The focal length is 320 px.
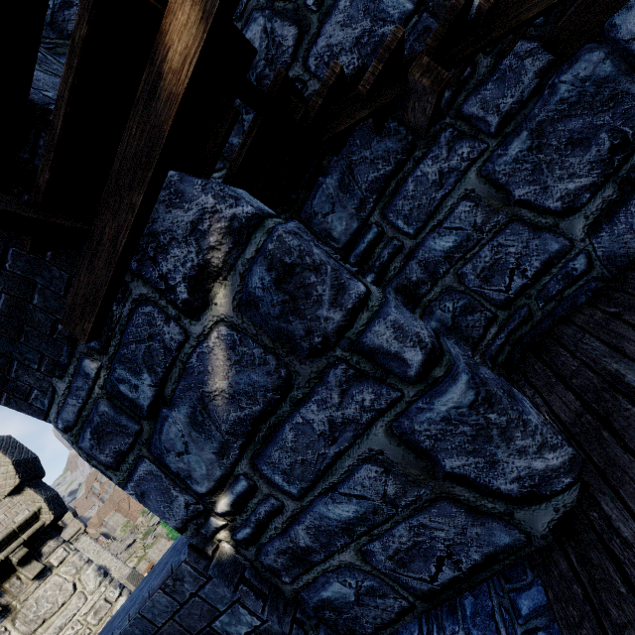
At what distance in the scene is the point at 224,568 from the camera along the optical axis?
2.26 meters

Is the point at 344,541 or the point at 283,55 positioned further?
the point at 283,55

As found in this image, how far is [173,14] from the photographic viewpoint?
3.94ft

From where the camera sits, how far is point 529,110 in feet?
7.97

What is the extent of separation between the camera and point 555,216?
259 centimetres

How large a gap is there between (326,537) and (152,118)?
250 centimetres

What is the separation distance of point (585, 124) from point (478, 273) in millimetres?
1279

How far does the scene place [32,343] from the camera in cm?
211

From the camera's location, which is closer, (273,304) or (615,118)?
(273,304)

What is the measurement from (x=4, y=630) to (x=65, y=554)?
1715 mm

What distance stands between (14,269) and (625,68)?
13.9 feet

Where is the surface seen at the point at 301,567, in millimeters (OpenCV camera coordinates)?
(-114, 1738, 2211)

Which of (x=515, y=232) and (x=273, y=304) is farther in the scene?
(x=515, y=232)

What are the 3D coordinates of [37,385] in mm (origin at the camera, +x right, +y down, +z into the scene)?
(-1997, 484, 2262)

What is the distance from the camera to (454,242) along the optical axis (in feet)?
9.27

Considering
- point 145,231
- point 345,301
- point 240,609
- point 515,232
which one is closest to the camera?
point 345,301

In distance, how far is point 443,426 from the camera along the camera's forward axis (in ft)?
5.36

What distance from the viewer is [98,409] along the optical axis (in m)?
2.21

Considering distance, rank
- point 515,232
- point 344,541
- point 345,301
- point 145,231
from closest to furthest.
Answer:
point 345,301
point 145,231
point 344,541
point 515,232

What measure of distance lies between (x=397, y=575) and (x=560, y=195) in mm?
3032

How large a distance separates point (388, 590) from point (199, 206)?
8.60ft

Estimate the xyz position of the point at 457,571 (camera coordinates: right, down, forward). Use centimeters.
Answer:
(84, 152, 190)

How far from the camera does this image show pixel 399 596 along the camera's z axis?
2074mm
